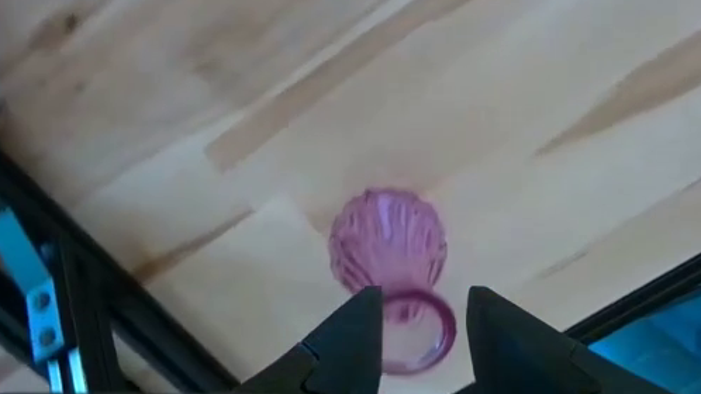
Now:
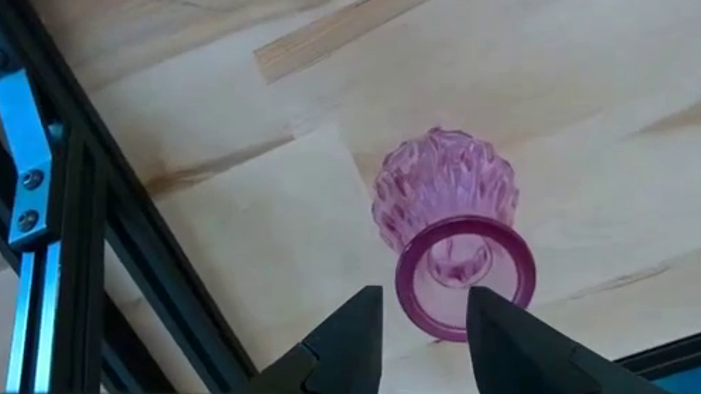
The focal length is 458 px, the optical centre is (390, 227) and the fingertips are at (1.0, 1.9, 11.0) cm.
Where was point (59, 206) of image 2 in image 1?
[69, 317]
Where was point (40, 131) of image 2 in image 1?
[35, 257]
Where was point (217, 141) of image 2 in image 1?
[188, 225]
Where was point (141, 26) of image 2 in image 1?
[101, 146]
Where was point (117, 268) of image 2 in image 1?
[122, 346]
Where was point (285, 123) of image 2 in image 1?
[243, 201]
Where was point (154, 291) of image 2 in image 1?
[161, 361]
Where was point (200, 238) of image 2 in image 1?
[191, 307]
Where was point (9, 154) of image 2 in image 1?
[11, 280]
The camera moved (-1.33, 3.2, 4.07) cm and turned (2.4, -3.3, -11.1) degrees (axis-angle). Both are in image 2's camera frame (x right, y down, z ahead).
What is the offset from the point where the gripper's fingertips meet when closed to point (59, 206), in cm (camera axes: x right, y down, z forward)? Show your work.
In image 1: (69, 317)
Lens distortion: small
Without the rotation = (69, 317) rotated by (-2.4, 3.3, 11.1) degrees = (92, 274)
Shift in y = 274 - 206 = 68 px
Pixels from centre = 274 - 227 = 47 px
Depth = (focal length · move down - pixels from centre · move ahead) / shift = (458 · 3.2 - 47 · 4.07) / 68 = (1465.6 - 191.29) / 68 = 1274.31 / 68 = 18.7 cm
Right of the camera = (x - centre x) · depth / focal length = (59 - 390) · 18.7 / 458 = -13.5 cm
Down from the camera = (y - centre y) · depth / focal length = (206 - 227) · 18.7 / 458 = -0.9 cm
Offset = (right, down, depth) - fingertips = (-13.5, -0.9, 18.7) - (1.0, 1.9, 11.0) = (-14.5, -2.8, 7.7) cm
Between the fingers? no
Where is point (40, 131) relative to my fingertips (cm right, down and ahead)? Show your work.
In image 1: (35, 257)
Lens distortion: small
Without the rotation = (35, 257) rotated by (-2.4, 3.3, 11.1) degrees = (74, 211)
Shift in y = 211 - 131 = 80 px
Pixels from centre = 211 - 227 = -16 px
Depth = (focal length · move down - pixels from centre · move ahead) / shift = (458 · 3.2 - (-16) · 4.07) / 80 = (1465.6 - (-65.12)) / 80 = 1530.72 / 80 = 19.1 cm
Right of the camera ≈ -14.8 cm
Down from the camera ≈ -4.1 cm
Offset = (right, down, depth) - fingertips = (-14.8, -4.1, 19.1) - (1.0, 1.9, 11.0) = (-15.8, -6.0, 8.1) cm
Between the fingers? no
